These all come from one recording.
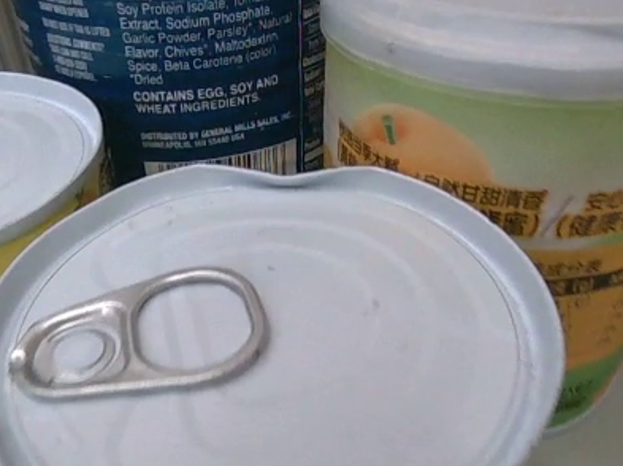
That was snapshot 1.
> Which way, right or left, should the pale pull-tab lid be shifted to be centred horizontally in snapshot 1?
right
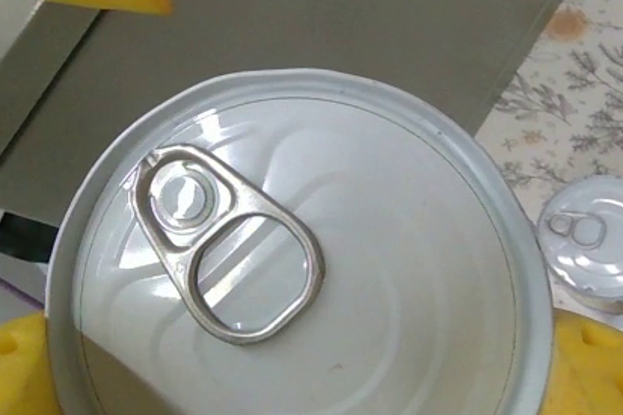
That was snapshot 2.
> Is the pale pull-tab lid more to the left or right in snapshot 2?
left
